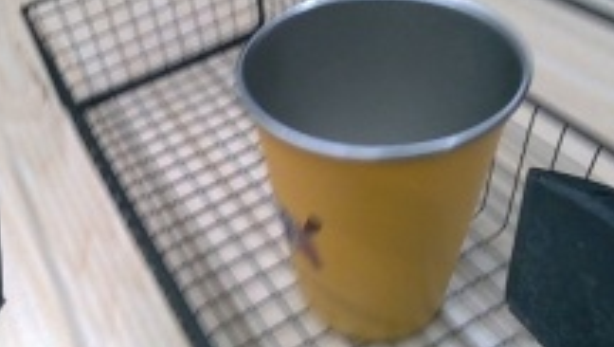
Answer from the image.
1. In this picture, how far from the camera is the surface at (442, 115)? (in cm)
24.3 centimetres from the camera.
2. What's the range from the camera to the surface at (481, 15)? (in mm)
It's about 206 millimetres away.
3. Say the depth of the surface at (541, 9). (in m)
Around 0.416 metres.
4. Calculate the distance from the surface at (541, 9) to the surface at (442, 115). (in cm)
About 21.4 centimetres apart.
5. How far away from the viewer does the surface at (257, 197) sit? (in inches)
The camera is 12.3 inches from the surface at (257, 197).
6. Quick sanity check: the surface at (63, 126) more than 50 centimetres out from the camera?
No.
